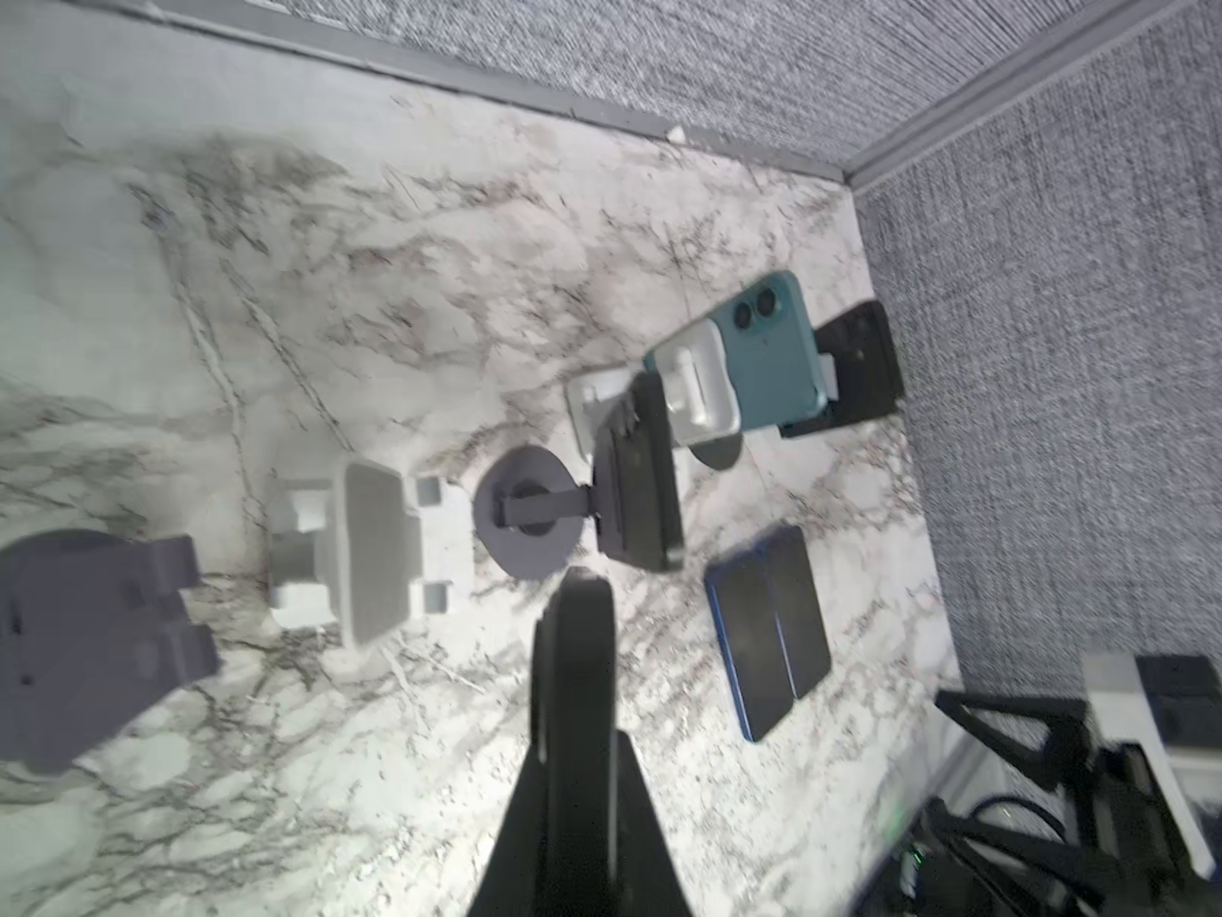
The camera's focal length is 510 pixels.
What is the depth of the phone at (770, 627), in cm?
44.2
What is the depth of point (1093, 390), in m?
0.60
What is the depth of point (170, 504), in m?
0.24
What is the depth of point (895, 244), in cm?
72.4
